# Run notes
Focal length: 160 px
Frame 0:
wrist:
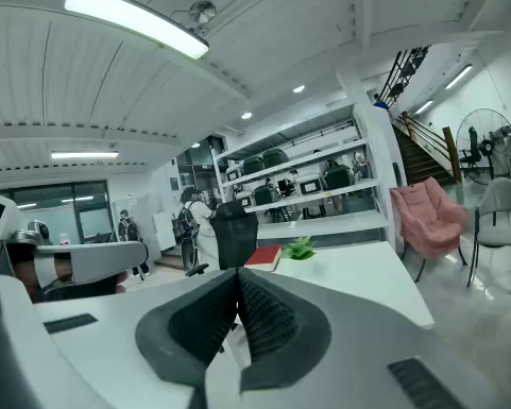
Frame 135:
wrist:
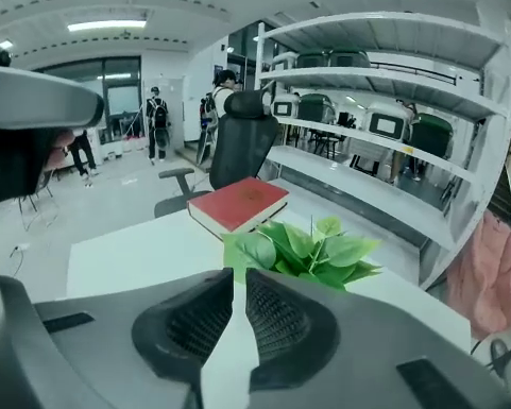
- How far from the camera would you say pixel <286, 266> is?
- 0.19 m
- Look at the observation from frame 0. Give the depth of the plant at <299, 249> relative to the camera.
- 0.72 m
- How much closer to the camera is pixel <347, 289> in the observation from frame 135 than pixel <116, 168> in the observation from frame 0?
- 3.06 m
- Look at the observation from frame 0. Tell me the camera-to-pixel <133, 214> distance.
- 3.43 m
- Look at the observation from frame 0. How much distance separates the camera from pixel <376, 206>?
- 1.88 m
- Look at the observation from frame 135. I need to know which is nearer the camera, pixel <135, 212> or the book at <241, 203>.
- the book at <241, 203>
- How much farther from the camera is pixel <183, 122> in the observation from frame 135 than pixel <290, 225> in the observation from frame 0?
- 1.07 m
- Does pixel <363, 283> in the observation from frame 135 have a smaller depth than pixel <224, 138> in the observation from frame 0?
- yes
